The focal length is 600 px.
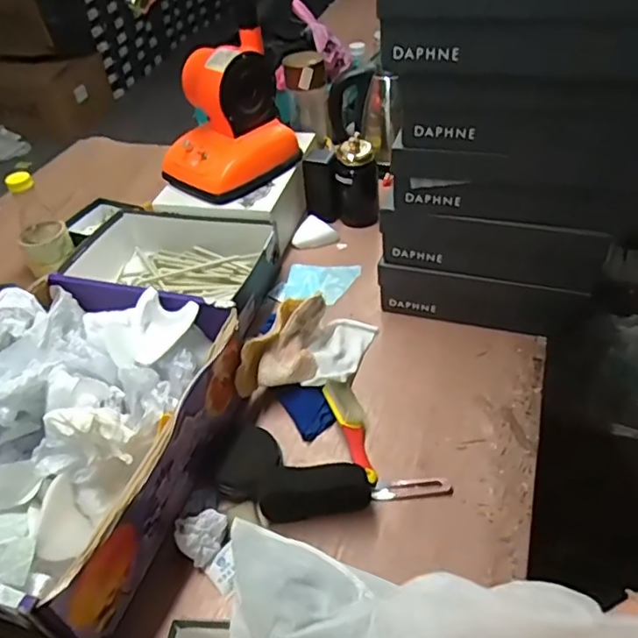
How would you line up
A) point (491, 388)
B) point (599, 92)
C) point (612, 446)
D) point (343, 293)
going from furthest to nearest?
point (612, 446) > point (343, 293) > point (491, 388) > point (599, 92)

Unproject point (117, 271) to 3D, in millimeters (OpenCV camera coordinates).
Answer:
(-355, -84, 1055)

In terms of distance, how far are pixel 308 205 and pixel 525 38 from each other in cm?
55.7

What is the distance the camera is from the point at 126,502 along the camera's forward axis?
0.574m

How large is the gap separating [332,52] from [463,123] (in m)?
0.678

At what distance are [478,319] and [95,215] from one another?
742 millimetres

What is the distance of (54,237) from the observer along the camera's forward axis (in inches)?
40.85

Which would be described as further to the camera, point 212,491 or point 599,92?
point 212,491

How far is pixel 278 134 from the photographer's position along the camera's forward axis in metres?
1.047

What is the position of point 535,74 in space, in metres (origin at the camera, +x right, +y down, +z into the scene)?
(0.229, -0.259, 0.630)

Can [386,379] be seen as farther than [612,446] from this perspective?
No

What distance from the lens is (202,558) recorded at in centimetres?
65.3

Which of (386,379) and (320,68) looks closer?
(386,379)

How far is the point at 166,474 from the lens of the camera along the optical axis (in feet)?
2.128

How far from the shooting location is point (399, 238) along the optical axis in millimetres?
840

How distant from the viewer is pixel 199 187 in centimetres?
100.0

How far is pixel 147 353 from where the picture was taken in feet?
2.473

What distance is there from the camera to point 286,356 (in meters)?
0.811

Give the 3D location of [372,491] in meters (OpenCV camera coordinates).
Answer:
(0.063, 0.206, 0.713)

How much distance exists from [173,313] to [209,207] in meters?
0.295

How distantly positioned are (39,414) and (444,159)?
0.579 m

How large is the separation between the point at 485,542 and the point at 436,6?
1.874ft

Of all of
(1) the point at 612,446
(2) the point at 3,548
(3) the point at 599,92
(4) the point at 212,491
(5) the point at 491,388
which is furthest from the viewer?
(1) the point at 612,446
